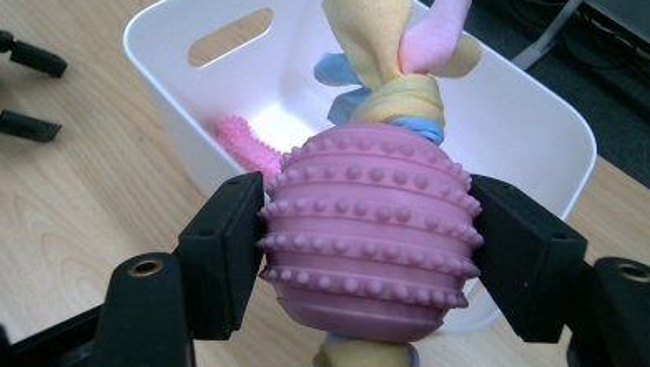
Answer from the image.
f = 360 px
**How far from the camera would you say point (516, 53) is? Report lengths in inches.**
57.8 inches

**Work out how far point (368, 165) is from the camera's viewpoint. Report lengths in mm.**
76 millimeters

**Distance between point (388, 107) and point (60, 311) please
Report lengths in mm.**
298 millimeters

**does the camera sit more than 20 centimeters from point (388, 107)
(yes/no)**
no

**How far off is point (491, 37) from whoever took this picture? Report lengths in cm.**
150.2 centimeters

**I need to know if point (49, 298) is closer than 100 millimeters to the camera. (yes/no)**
no

